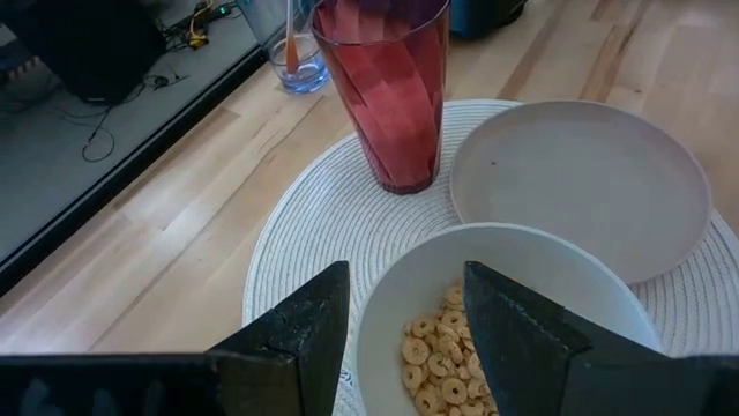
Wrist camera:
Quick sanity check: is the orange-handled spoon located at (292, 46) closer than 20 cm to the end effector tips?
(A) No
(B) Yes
(A) No
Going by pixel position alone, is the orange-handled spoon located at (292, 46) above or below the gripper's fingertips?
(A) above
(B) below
(A) above
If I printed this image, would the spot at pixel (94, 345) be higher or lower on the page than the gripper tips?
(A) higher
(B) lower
(B) lower
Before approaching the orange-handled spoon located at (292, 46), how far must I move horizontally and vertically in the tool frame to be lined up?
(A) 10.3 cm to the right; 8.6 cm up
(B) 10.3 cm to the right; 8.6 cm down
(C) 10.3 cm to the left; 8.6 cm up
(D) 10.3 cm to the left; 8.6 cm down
(C) 10.3 cm to the left; 8.6 cm up
